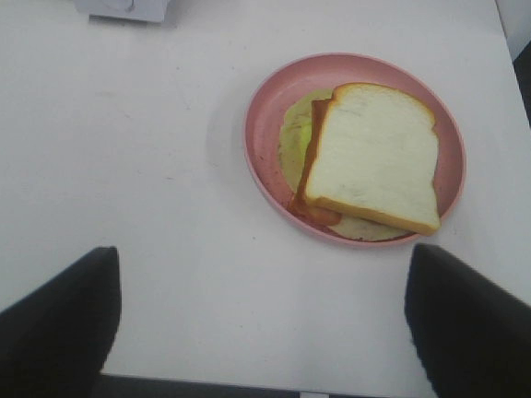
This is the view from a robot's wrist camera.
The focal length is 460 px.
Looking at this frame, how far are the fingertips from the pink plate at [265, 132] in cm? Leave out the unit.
33.5
